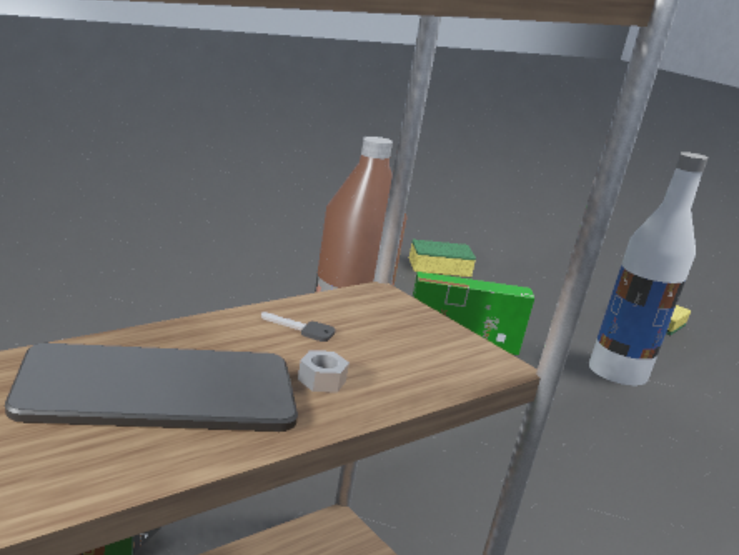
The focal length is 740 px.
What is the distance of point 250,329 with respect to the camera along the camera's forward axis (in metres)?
0.494

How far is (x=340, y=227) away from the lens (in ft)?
2.601

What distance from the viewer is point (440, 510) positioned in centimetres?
73.8

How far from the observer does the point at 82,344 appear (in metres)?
0.438

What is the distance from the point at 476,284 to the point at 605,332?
0.582ft

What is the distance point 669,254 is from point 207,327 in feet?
2.262

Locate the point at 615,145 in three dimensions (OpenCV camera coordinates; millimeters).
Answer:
(132, -72, 440)

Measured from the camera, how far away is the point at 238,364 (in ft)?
1.417

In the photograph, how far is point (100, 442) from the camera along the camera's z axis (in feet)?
1.158

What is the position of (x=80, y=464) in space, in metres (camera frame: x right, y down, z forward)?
(-0.138, 0.090, 0.335)

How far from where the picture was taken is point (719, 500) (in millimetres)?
842

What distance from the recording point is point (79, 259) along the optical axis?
45.52 inches

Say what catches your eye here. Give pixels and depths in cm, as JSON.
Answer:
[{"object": "sponge", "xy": [441, 257], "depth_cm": 132.1}, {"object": "nut", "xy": [327, 375], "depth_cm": 43.1}, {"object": "bottle", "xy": [649, 282], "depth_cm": 100.3}]
